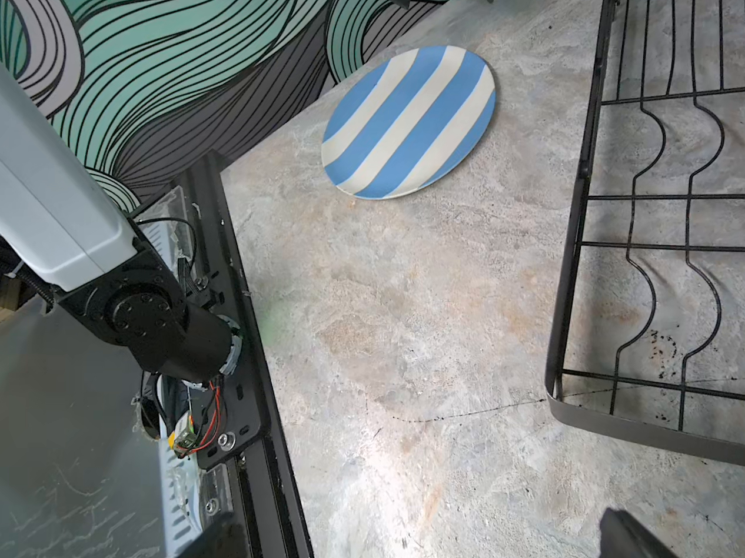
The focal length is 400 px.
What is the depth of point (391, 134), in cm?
44.0
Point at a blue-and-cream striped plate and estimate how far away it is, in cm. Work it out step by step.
Location: (410, 119)
Opposite edges: (328, 176), (488, 69)
Size in the image = √((488 - 328)² + (176 - 69)²) = 192 px
Actual size ≈ 20.4 cm
Depth = focal length · actual size / size in the image = 400 · 20.4 / 192 = 42.5 cm
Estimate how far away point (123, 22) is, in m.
0.43
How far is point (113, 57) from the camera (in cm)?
44.2
